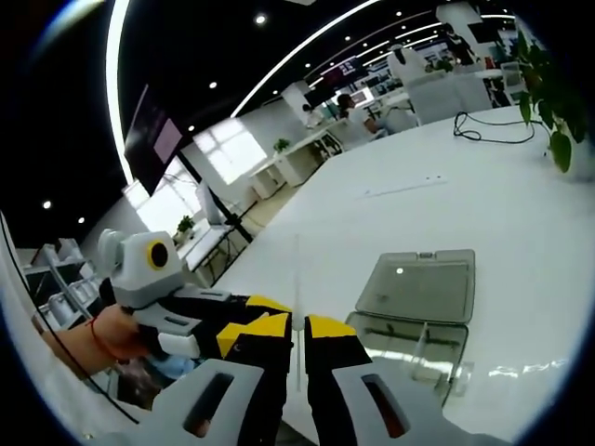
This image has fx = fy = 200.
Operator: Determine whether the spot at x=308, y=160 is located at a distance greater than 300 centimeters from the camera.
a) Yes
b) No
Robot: a) Yes
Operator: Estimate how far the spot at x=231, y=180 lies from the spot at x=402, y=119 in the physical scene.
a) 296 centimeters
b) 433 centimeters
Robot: b) 433 centimeters
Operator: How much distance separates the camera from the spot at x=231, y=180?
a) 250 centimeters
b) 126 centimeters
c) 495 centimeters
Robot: c) 495 centimeters
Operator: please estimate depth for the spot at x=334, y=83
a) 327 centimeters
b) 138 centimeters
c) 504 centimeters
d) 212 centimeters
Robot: d) 212 centimeters
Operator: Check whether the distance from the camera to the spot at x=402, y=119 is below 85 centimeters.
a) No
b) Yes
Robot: a) No
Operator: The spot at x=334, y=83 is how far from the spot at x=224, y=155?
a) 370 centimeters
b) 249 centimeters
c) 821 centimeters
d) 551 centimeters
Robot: a) 370 centimeters
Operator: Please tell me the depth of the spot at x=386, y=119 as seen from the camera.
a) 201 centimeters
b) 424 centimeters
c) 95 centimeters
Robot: a) 201 centimeters
